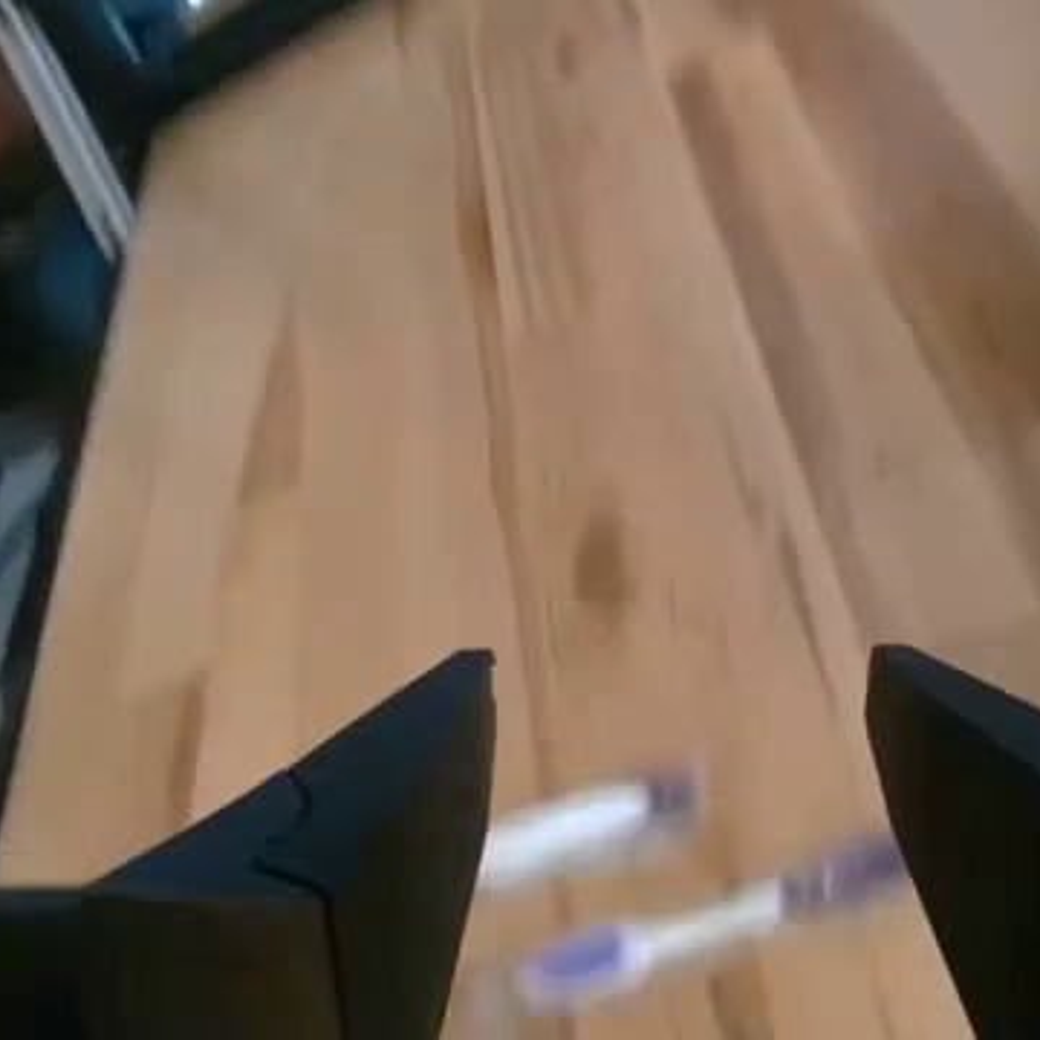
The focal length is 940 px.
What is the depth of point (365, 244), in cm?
42.5
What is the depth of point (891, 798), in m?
0.099
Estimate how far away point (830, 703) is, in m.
0.228
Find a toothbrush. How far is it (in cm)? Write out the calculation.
Position in the image: (605, 824)
Edge pixels: (579, 794), (597, 870)
Apparent size = √((597 − 579)² + (870 − 794)²) = 78 px
Actual size ≈ 2.0 cm
Depth = focal length × actual size ÷ apparent size = 940 × 2.0 ÷ 78 = 24.1 cm
